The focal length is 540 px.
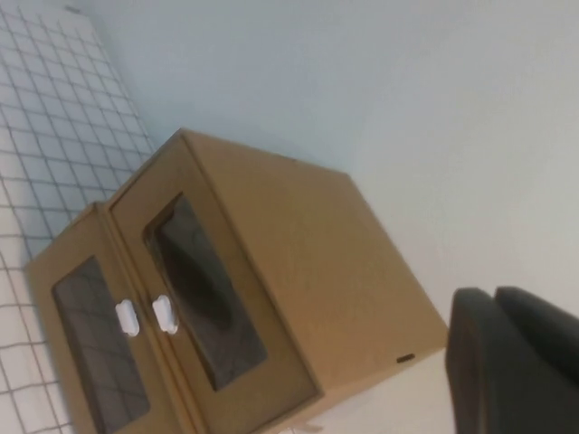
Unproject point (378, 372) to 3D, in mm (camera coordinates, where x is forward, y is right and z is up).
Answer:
(517, 91, -141)

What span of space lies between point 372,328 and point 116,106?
2.120 feet

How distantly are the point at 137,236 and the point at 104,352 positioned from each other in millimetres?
123

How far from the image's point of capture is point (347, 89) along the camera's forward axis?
0.807m

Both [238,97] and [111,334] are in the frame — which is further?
[238,97]

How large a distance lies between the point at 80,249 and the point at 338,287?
0.897 ft

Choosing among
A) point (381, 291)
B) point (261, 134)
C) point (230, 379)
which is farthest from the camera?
point (261, 134)

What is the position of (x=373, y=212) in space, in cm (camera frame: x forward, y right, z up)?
(79.0, 13.2, 1.6)

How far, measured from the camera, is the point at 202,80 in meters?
0.953

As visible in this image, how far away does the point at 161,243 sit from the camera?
0.528m

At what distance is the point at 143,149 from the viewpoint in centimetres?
95.5

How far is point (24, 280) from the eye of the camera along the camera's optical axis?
62.4 cm

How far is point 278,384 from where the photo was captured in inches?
17.74

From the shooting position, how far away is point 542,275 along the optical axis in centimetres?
67.6

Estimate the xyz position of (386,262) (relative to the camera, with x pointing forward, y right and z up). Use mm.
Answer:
(708, 135, -51)

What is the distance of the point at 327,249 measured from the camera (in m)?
0.595

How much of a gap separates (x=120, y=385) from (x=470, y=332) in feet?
1.658

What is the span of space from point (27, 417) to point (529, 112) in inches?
25.89

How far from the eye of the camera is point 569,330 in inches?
3.46

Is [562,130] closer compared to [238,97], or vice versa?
[562,130]

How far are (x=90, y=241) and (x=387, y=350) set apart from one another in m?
0.325

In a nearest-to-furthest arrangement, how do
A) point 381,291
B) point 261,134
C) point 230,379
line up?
point 230,379 → point 381,291 → point 261,134

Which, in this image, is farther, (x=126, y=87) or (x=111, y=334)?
(x=126, y=87)
